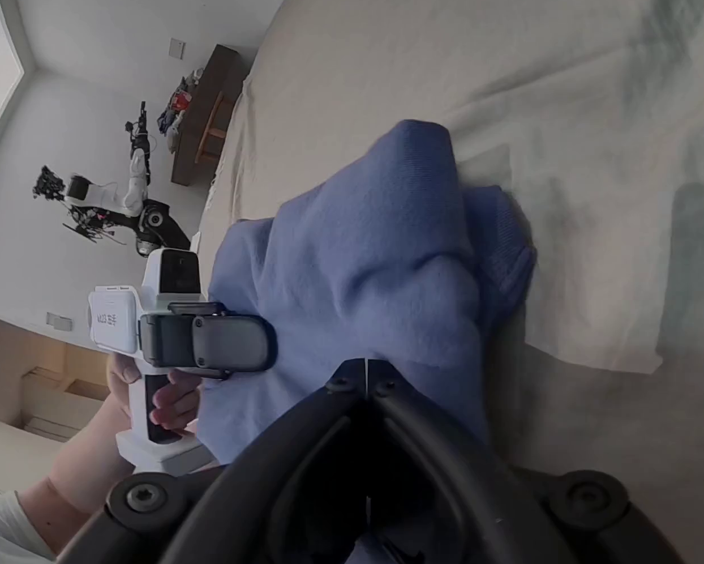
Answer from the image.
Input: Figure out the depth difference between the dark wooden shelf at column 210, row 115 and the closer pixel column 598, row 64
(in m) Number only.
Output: 1.344
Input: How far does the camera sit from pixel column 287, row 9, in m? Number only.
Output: 0.799
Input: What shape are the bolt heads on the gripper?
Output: Round
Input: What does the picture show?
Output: A black gripper is over a blue cloth on a pale sheet, with a hand holding a white and grey device at left and a robot arm in the background.
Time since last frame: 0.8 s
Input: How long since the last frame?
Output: 0.8 s
